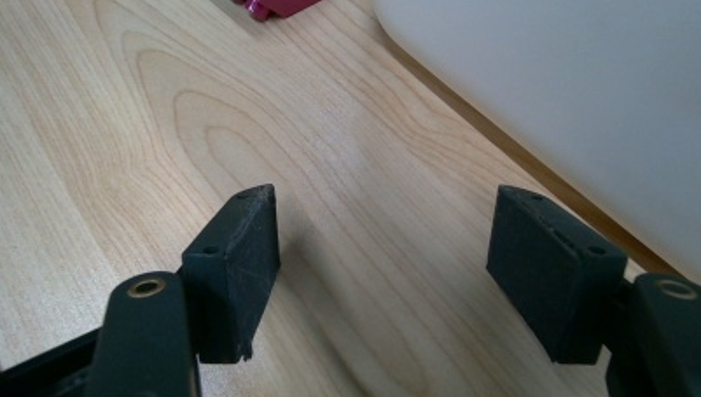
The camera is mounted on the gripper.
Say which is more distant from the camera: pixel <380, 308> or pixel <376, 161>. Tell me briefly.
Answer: Pixel <376, 161>, it's more distant.
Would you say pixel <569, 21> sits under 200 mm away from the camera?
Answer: Yes.
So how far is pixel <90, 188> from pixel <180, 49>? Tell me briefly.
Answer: Roughly 65 mm.
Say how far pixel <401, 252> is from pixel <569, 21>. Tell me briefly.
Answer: About 68 mm.
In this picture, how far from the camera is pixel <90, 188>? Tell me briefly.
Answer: The camera is 118 mm from pixel <90, 188>.
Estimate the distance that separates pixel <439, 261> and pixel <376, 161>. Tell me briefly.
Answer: Just about 38 mm.
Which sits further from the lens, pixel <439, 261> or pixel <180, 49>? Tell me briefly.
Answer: Pixel <180, 49>, it's more distant.
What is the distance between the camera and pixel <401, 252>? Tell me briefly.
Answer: Roughly 107 mm.
